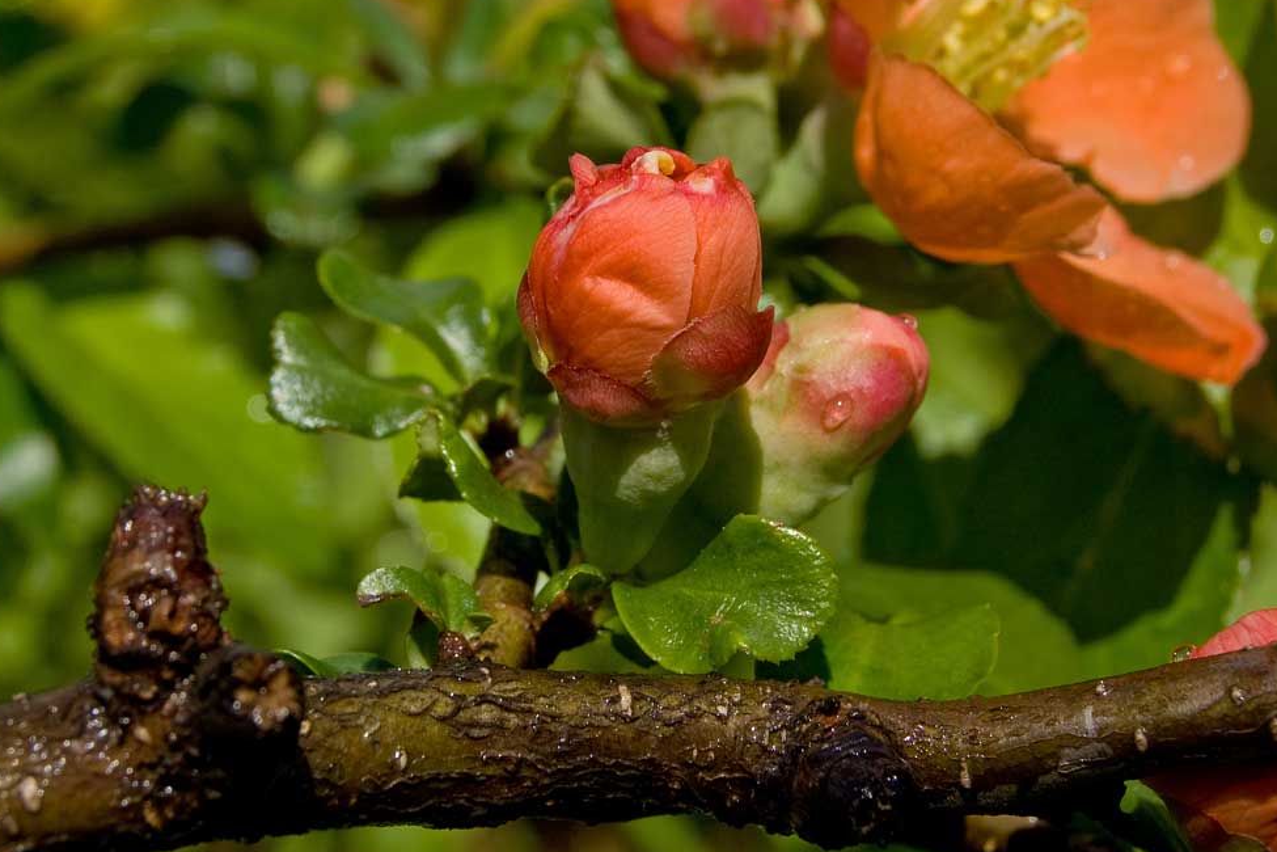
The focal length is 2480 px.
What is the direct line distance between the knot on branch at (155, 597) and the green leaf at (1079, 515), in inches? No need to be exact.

3 inches.

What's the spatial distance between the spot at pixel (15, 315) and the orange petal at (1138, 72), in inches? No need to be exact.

4 inches.

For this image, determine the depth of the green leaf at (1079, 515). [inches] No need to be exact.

7 inches.

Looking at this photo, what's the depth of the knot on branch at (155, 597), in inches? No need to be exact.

5 inches.

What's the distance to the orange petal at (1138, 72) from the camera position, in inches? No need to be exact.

7 inches.

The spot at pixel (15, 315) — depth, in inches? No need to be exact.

8 inches.

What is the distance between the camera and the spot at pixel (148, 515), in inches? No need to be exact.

5 inches.

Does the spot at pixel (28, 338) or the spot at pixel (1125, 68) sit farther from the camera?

The spot at pixel (28, 338).

